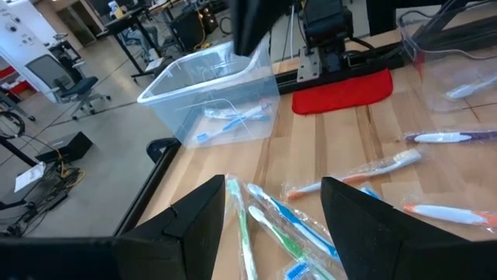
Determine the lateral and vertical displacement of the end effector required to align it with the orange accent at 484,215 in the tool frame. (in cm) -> Right 22.7 centimetres, down 10.0 centimetres
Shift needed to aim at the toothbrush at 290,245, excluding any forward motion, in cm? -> Right 3.8 centimetres, down 16.7 centimetres
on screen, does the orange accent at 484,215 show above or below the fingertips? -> Below
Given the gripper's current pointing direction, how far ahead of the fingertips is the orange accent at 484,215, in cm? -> 11.7 centimetres
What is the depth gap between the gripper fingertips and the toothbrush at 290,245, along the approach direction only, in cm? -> 14.9 centimetres
